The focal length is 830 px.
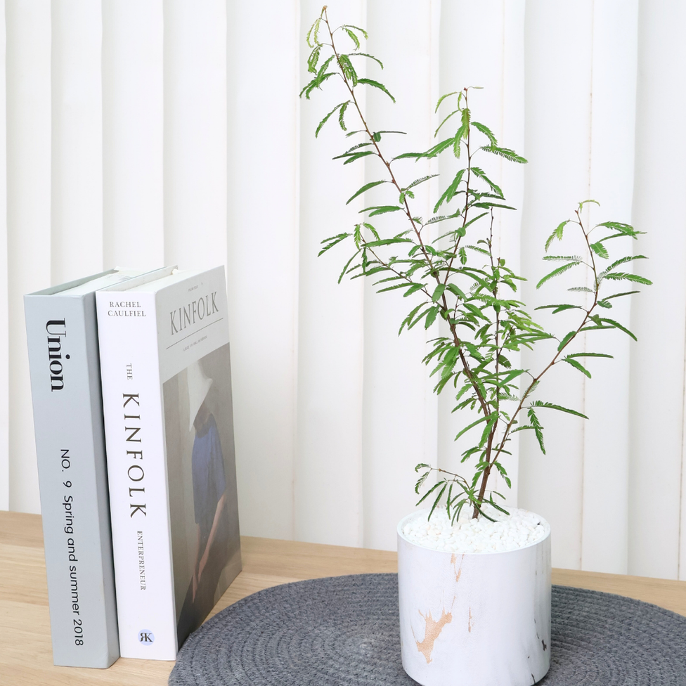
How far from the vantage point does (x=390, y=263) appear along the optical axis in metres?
0.60

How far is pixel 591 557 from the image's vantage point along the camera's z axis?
930 millimetres

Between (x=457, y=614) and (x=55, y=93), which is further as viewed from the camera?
(x=55, y=93)

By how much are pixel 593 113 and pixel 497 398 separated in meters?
0.42

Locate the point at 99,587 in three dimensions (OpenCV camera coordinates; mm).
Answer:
(-191, 192, 657)

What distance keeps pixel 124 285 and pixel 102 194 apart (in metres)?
0.40

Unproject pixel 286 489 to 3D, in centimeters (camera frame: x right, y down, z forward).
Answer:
(-7, 18, 101)

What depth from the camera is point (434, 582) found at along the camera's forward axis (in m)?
0.58

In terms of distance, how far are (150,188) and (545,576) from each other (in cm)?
66

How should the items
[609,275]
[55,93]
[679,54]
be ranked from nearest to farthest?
1. [609,275]
2. [679,54]
3. [55,93]

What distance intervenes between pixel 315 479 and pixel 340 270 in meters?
0.25

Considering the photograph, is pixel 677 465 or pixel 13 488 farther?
pixel 13 488

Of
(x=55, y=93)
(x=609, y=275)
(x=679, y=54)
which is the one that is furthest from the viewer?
(x=55, y=93)

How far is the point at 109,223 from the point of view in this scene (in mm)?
1030

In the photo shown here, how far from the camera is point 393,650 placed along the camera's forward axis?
0.67 m

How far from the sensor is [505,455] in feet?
2.99

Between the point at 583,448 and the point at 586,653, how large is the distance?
11.8 inches

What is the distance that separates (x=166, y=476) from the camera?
2.13 feet

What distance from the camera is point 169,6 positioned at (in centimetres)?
97

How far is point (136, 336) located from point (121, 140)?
18.1 inches

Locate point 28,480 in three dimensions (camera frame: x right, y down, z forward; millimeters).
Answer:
(-420, 183, 1120)

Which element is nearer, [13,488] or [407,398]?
[407,398]

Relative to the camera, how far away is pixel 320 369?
38.4 inches
